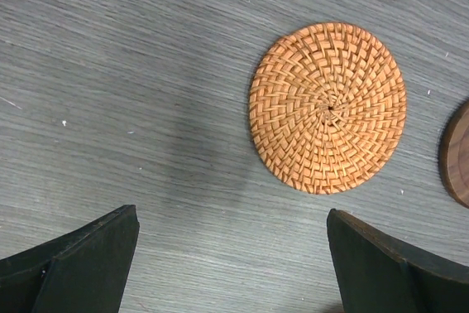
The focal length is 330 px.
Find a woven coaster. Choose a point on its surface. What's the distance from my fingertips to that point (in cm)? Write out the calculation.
Where the fingertips would meet: pixel (231, 213), depth ≈ 14.9 cm
Woven coaster: pixel (327, 94), depth ≈ 20.2 cm
Forward = object depth - fingertip depth = 20.2 - 14.9 = 5.3 cm
Right of the fingertips ≈ 5.9 cm
Down from the fingertips ≈ -6.8 cm
Total distance = √(forward² + right² + down²) = √(5.3² + 5.9² + (-6.8)²) = 10.4 cm
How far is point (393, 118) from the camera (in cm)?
21.2
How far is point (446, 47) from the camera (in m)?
0.216
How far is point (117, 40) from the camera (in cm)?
18.0
